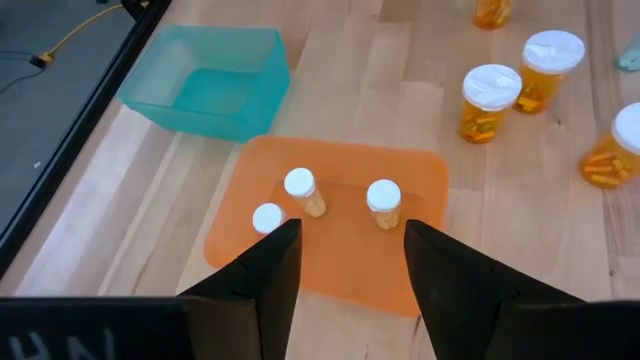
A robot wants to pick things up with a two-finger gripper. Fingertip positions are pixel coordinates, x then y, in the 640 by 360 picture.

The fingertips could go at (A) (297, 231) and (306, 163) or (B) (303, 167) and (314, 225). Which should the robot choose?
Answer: B

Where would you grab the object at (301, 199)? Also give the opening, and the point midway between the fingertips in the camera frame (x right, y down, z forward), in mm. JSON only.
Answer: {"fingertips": [[276, 189], [342, 192]], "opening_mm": 66, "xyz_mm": [-14, 7, 308]}

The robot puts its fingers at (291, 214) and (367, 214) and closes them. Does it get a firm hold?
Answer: No

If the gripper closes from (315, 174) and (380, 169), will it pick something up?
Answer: No

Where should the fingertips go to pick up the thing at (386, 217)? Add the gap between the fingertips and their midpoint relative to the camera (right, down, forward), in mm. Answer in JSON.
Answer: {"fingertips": [[358, 211], [413, 204]], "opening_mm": 48, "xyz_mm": [55, 22, 283]}

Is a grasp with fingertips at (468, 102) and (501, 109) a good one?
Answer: No

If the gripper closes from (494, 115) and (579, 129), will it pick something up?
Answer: No

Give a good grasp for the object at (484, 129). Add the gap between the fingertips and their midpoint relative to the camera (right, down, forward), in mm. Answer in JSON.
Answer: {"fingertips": [[448, 99], [523, 114]], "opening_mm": 68, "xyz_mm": [153, -73, 305]}

